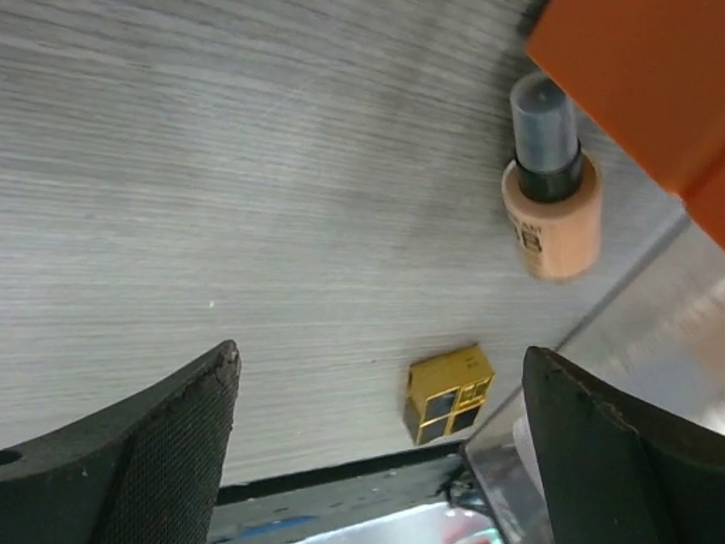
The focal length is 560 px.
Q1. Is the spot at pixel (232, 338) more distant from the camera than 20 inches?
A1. No.

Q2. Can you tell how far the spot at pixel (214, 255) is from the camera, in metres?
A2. Roughly 0.195 metres.

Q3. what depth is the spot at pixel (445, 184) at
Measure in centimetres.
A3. Roughly 21.1 centimetres.

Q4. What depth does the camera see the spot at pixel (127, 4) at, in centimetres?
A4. Roughly 12.7 centimetres.

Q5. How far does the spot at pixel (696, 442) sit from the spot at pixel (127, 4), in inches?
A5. Roughly 5.5 inches.

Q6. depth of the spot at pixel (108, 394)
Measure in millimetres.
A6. Roughly 232 millimetres.

